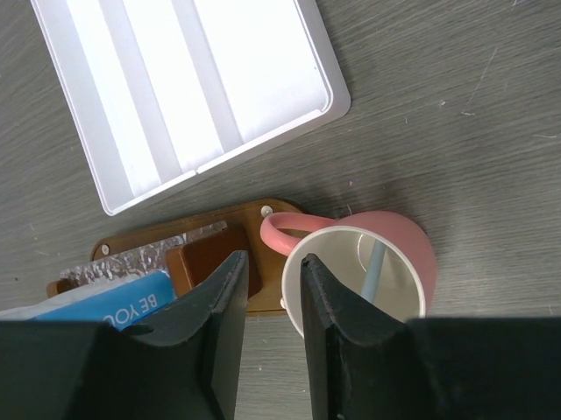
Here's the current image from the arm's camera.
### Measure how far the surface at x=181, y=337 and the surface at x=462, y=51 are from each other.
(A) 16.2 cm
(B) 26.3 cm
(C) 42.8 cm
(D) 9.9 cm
(B) 26.3 cm

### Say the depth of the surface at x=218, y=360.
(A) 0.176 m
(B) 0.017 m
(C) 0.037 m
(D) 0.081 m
(D) 0.081 m

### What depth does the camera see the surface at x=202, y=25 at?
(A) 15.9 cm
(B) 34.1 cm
(B) 34.1 cm

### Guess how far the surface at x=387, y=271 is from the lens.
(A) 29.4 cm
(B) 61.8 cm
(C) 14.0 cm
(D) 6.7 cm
(A) 29.4 cm

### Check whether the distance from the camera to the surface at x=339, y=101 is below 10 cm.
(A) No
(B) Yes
(A) No

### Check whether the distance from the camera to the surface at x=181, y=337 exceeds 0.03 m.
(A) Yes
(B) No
(A) Yes

